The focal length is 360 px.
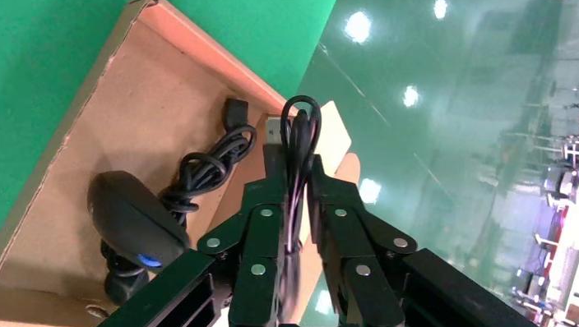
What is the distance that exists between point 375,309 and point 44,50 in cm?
26.4

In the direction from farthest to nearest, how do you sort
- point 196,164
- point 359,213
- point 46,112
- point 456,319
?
1. point 196,164
2. point 46,112
3. point 359,213
4. point 456,319

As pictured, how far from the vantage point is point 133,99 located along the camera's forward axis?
0.29 metres

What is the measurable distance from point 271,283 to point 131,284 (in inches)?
10.09

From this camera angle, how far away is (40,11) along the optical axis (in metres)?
0.23

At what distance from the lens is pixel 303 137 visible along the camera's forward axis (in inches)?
5.87

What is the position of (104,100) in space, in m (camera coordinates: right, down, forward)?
(-0.144, -0.049, 0.273)

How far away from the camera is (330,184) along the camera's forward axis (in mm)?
136

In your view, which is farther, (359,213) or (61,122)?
(61,122)

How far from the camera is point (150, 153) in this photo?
308 millimetres

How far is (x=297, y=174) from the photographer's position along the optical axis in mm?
148

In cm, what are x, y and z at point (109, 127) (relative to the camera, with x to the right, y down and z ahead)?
(-14.3, -2.9, 28.0)

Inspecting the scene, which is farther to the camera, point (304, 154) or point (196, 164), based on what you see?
point (196, 164)

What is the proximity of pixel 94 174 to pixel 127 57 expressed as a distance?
0.317ft

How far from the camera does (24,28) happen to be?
22.3 cm

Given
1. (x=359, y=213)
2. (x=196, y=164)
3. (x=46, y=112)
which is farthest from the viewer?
(x=196, y=164)

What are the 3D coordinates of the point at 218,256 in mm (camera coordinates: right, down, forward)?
(-19, 25, 96)

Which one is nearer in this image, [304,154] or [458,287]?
[458,287]

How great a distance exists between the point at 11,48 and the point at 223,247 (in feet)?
0.73

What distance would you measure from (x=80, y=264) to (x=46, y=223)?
0.152 ft

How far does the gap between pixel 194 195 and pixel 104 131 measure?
0.09 metres

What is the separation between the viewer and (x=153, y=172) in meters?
0.31

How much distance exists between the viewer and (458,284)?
0.09 m
